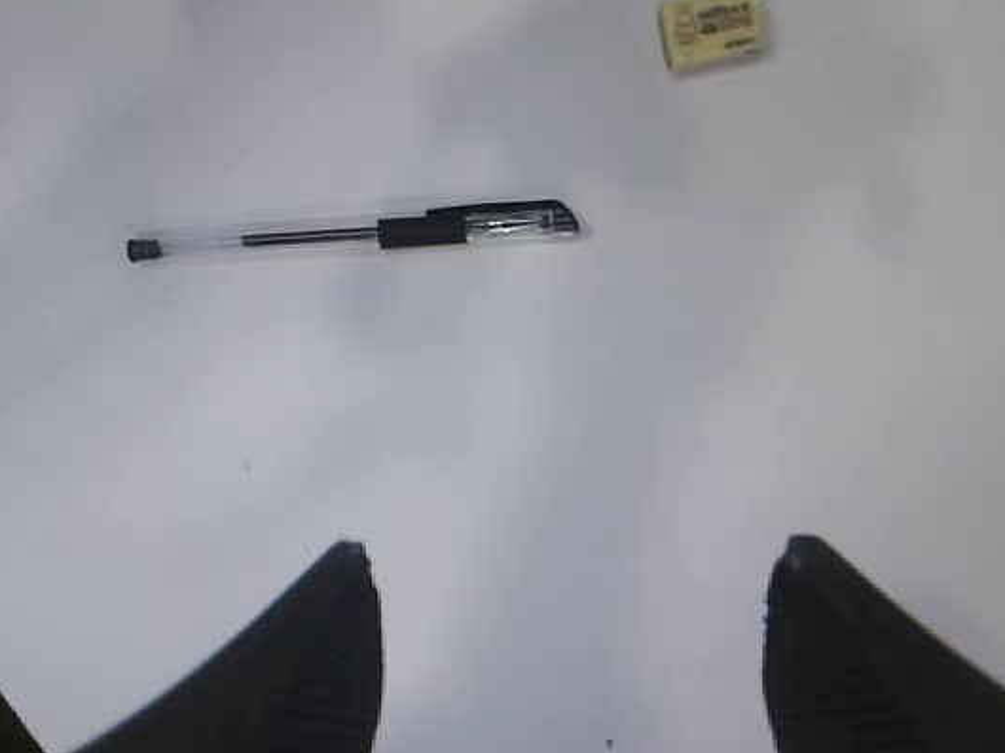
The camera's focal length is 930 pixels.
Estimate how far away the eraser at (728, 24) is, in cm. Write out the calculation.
Physical size ≈ 3.6 cm
Opposite edges: (663, 41), (766, 15)
Size in pixels = √((766 − 663)² + (41 − 15)²) = 106 px
Distance from the camera = focal length × physical size ÷ size in pixels = 930 × 3.6 ÷ 106 = 31.6 cm
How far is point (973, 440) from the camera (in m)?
0.331
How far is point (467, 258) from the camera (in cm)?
32.4
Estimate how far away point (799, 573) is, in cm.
10.4
